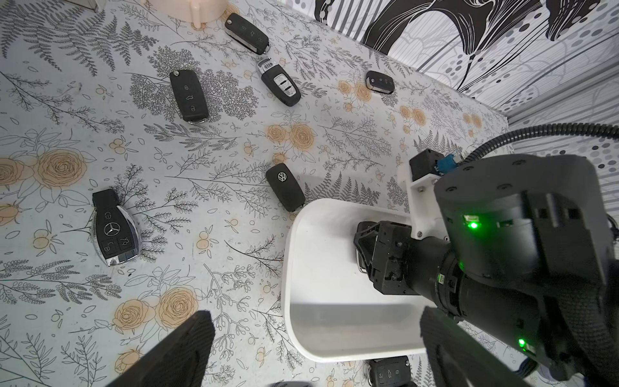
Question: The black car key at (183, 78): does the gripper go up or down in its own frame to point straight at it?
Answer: up

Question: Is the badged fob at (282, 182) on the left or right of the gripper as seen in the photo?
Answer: left

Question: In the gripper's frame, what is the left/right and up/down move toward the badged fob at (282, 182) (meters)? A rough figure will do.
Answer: left: 0.04 meters and down: 0.03 meters

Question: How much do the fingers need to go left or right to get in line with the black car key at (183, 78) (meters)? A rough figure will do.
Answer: left: 0.17 meters

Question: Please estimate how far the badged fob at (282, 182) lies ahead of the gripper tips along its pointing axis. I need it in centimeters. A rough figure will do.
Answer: around 22 centimeters

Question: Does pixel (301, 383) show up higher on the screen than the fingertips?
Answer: no

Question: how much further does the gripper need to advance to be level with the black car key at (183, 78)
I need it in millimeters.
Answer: around 253 millimeters

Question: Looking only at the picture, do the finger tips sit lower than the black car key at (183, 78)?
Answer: yes

